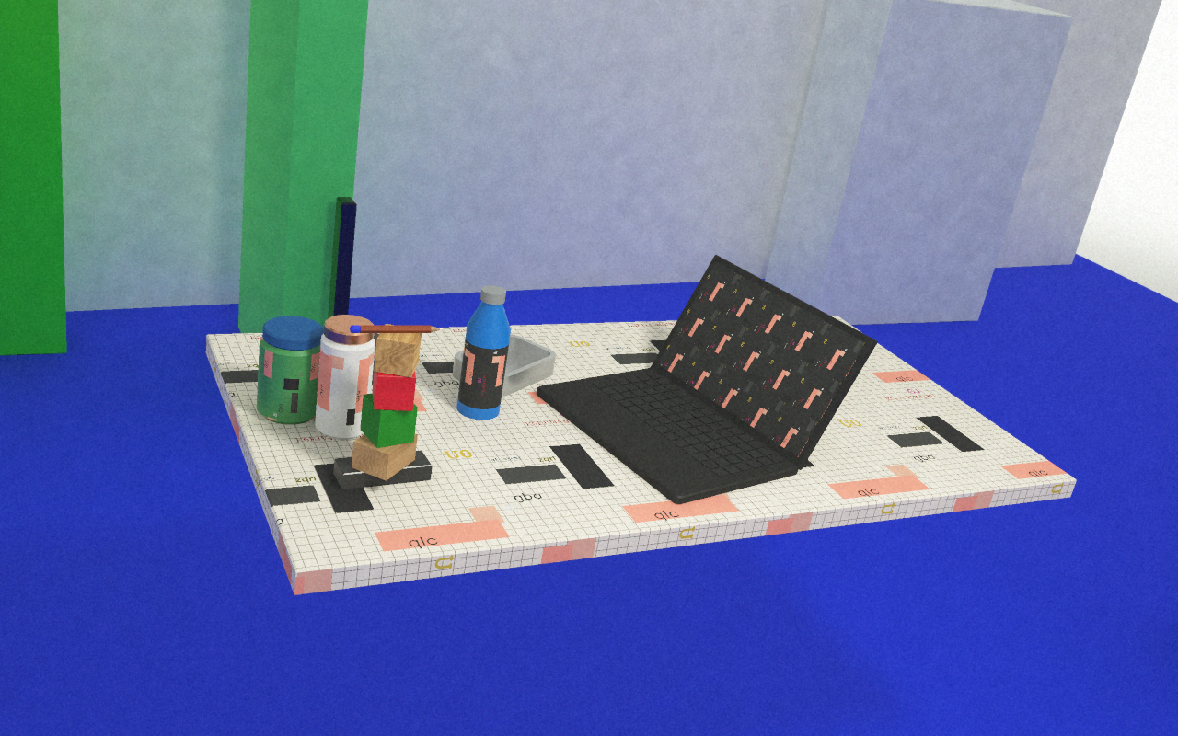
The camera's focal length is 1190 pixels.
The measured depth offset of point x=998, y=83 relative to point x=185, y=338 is seventy-eight centimetres.
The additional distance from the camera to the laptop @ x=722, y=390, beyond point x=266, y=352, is twenty-three centimetres.
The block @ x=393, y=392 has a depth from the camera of one hundred twenty-six centimetres.
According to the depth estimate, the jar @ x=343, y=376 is one hundred thirty-five centimetres from the camera.
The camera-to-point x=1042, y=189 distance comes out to five hundred fifty-one centimetres.
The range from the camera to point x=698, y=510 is one hundred thirty-seven centimetres.
